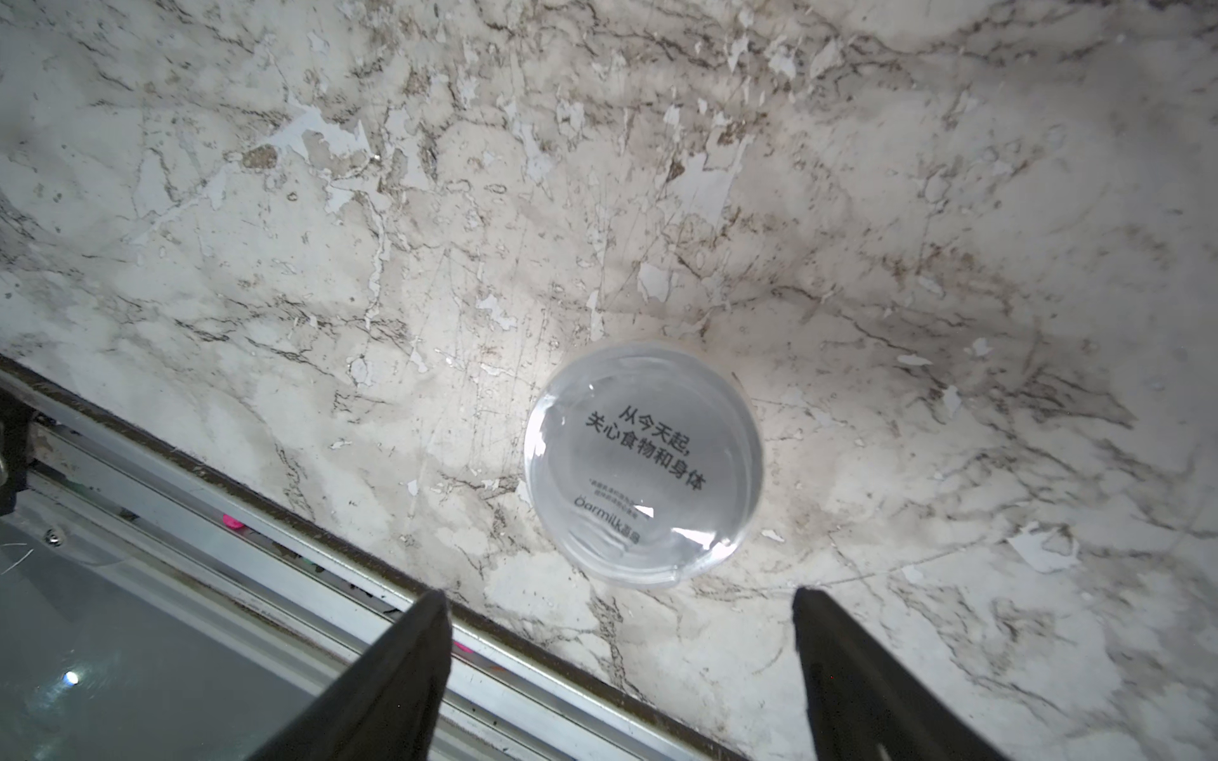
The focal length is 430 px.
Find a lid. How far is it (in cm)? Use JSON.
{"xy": [640, 437], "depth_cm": 12.4}
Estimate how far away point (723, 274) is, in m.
0.166
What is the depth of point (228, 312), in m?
0.204
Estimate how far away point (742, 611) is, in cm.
19.6
